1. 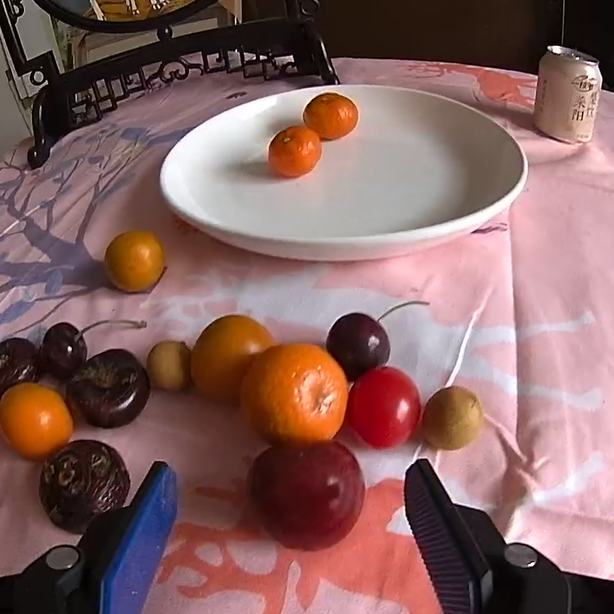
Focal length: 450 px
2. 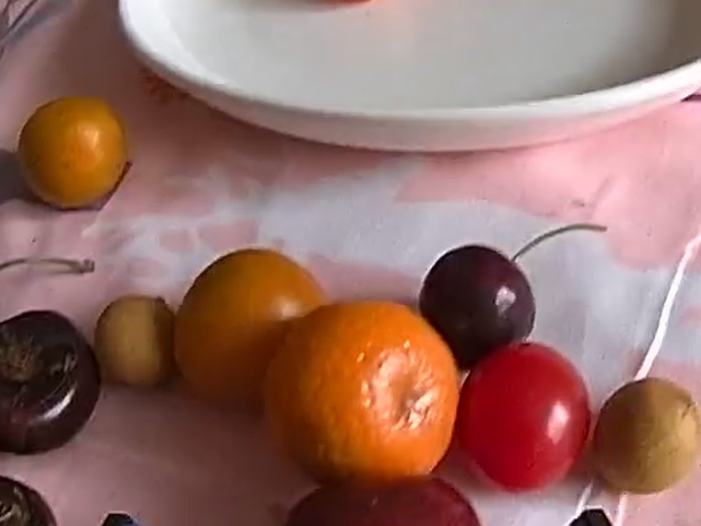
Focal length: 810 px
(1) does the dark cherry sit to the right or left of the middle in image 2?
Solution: left
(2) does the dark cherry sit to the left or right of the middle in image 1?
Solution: left
